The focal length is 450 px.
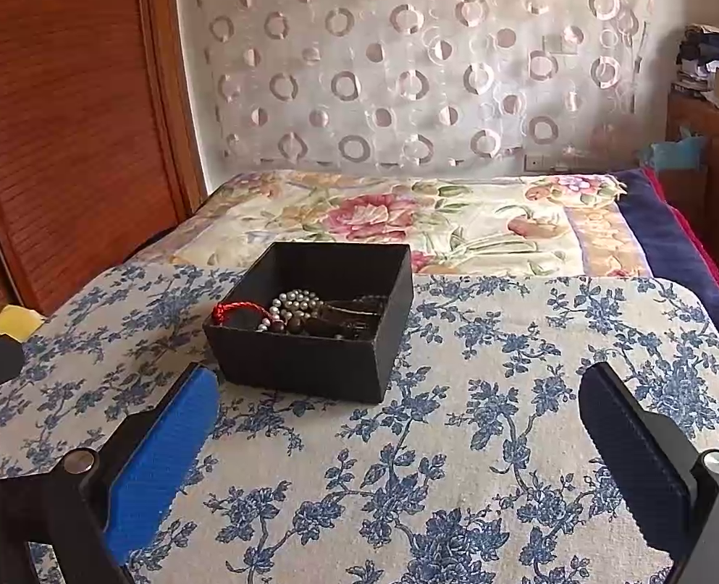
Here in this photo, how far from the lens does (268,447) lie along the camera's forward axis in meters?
0.279

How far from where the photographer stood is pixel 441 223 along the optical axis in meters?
1.186

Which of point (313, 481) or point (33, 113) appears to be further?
point (33, 113)

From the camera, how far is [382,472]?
0.832 feet

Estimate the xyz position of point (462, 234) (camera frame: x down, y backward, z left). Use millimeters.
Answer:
(-146, -1121, -264)

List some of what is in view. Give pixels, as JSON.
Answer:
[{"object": "slatted wooden wardrobe", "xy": [3, 45]}]

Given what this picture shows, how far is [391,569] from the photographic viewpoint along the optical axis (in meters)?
0.199

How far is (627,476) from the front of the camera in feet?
0.250

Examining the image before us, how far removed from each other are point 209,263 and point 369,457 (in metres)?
0.903

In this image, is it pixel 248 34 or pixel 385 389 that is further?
pixel 248 34

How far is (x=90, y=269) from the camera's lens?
1046 millimetres

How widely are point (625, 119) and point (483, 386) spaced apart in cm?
205.2

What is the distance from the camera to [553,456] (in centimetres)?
23.9

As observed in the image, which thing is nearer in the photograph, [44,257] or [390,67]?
[44,257]

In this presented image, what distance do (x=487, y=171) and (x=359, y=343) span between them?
2019 millimetres

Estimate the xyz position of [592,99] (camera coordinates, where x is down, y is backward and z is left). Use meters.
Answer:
(-0.883, -1.734, -1.082)

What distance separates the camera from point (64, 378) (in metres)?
0.353

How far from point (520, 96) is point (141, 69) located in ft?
5.329
